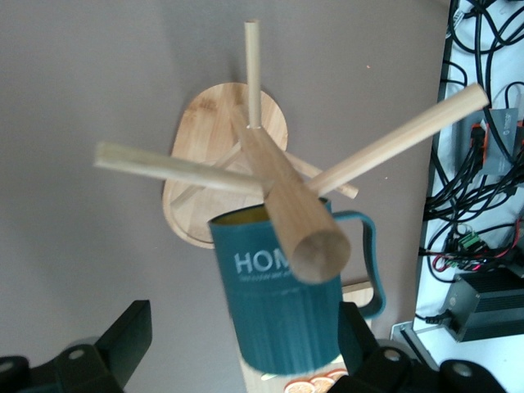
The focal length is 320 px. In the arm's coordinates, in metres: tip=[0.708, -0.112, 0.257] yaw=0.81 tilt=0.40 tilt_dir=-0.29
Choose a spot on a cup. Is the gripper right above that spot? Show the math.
Cup: at (282, 310)
Where the gripper would land: (239, 290)
Offset right in the image ≈ 0.023 m
Offset up in the image ≈ -0.008 m
Image right, in the arm's axes = (cos(yaw), sin(yaw)) = (cos(0.81), sin(0.81)) = (0.689, 0.724)
Image up, in the arm's axes = (-sin(yaw), cos(yaw)) = (-0.724, 0.689)
Move = offset right · image right + offset up · image up = 0.023 · (0.689, 0.724) + (-0.008) · (-0.724, 0.689) = (0.022, 0.011) m
Target = tip + move = (0.708, -0.112) + (0.022, 0.011) = (0.730, -0.101) m
Distance to move = √(0.022² + 0.011²) = 0.025 m
Lined up (within 0.02 m)? 0.025 ≥ 0.02, so no
